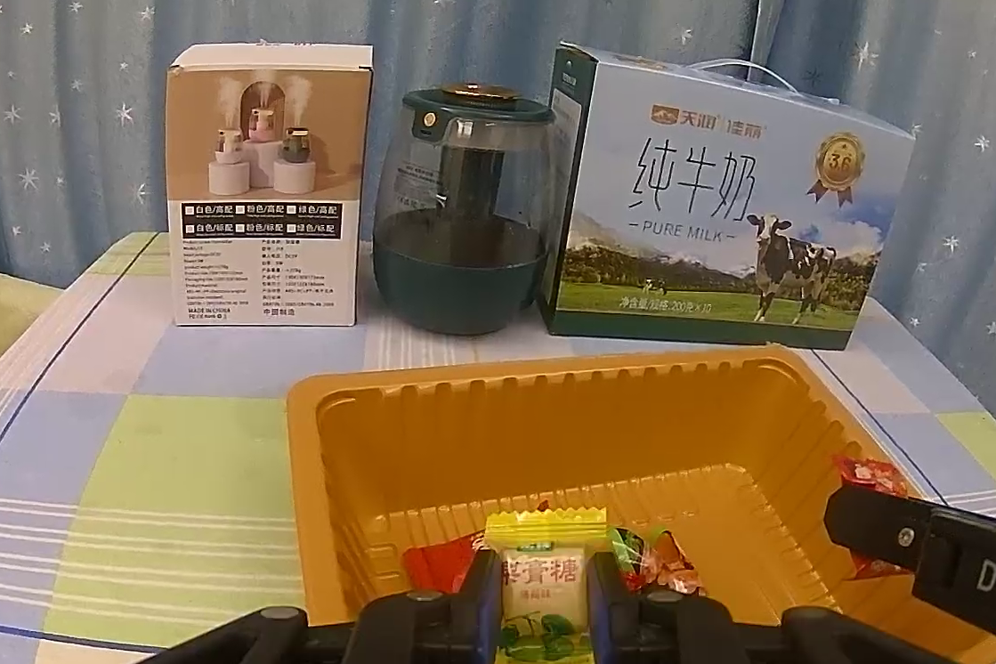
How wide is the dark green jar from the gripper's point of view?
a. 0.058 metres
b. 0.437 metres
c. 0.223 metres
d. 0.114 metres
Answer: d
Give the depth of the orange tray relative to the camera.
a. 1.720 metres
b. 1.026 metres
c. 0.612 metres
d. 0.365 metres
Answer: d
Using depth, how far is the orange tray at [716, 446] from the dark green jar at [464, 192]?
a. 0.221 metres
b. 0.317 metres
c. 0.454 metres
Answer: a
